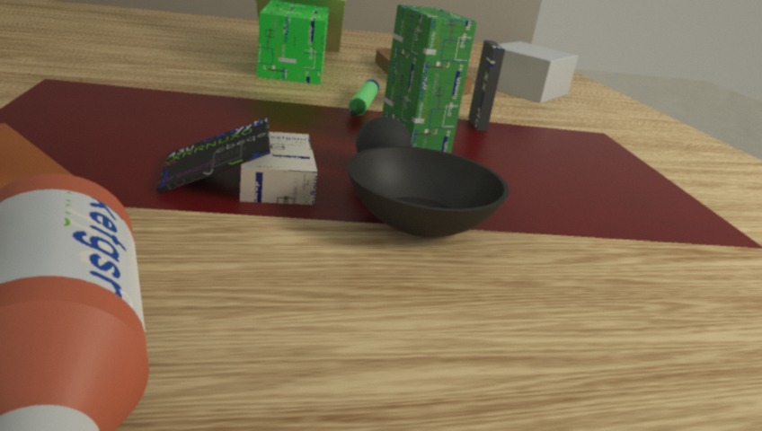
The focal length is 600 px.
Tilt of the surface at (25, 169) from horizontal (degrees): 0°
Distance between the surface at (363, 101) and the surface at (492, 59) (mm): 121 mm
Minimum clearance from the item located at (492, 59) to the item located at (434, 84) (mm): 63 mm
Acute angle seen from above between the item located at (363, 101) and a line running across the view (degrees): 82°
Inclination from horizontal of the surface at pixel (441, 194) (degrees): 38°
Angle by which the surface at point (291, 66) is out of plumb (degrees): 0°
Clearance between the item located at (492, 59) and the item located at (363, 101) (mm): 94 mm
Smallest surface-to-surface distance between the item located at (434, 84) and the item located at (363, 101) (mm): 28 mm
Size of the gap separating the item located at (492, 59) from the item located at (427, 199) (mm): 168 mm
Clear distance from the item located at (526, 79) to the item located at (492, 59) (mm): 136 mm
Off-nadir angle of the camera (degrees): 65°
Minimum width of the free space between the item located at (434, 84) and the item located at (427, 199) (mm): 63 mm
